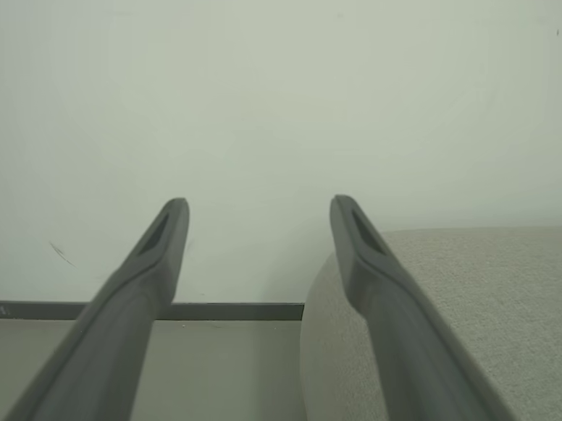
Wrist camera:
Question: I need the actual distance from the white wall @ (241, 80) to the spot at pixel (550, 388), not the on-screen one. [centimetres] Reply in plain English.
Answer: The 3D distance between the white wall @ (241, 80) and the spot at pixel (550, 388) comes to 52.2cm.

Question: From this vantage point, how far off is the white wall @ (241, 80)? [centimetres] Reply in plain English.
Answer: From the viewpoint of this photo, the white wall @ (241, 80) is 57.6cm away.

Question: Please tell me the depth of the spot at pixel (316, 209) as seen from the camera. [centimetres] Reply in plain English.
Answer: From the lens, the spot at pixel (316, 209) is about 68.8cm away.

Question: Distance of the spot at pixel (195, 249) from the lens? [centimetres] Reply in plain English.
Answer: The distance between the lens and the spot at pixel (195, 249) is 71.1cm.

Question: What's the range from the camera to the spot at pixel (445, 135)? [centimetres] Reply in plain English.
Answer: The z-distance from the camera to the spot at pixel (445, 135) is 63.6cm.

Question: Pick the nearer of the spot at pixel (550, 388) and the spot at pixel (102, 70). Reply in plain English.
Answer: The nearer to the camera, of the spot at pixel (550, 388) and the spot at pixel (102, 70), is the spot at pixel (550, 388).

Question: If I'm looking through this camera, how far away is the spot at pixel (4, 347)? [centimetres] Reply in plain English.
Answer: The depth of the spot at pixel (4, 347) is 67.8cm.

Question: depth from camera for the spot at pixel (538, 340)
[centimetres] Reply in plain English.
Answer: Relative to the camera, the spot at pixel (538, 340) sits at a depth of 31.0cm.

